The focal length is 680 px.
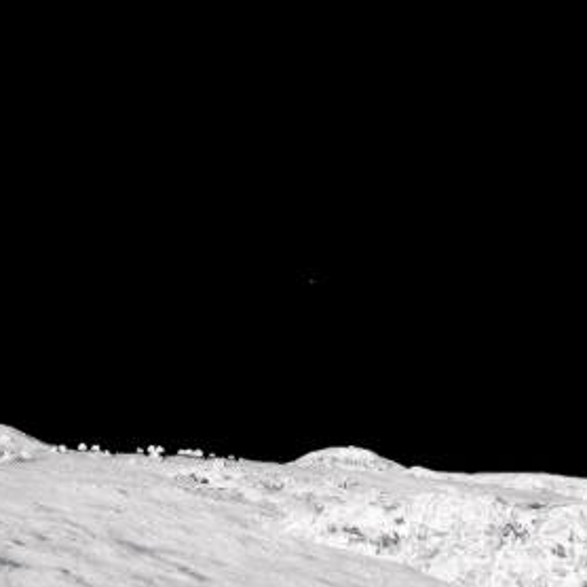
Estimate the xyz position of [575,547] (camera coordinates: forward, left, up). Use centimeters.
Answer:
(1563, -723, -662)

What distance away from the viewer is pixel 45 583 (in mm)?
11576

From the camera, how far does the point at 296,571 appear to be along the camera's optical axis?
14879 millimetres

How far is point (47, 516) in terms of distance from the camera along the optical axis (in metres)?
16.7

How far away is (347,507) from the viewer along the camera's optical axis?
60.1 ft

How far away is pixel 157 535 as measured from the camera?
16.3m

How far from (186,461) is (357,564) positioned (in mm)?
13735

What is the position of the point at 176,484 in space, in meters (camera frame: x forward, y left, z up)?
(22.58, 3.84, -6.65)

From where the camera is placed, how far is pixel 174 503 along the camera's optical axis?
19901 mm

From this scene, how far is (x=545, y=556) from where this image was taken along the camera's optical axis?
15704 mm

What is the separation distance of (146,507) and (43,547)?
5331mm

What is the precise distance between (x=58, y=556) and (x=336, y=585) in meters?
5.73

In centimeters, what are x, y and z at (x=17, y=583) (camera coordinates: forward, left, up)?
(1137, 455, -499)

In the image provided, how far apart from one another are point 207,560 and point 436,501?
6466 mm

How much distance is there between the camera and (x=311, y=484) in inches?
910

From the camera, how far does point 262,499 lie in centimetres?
2138
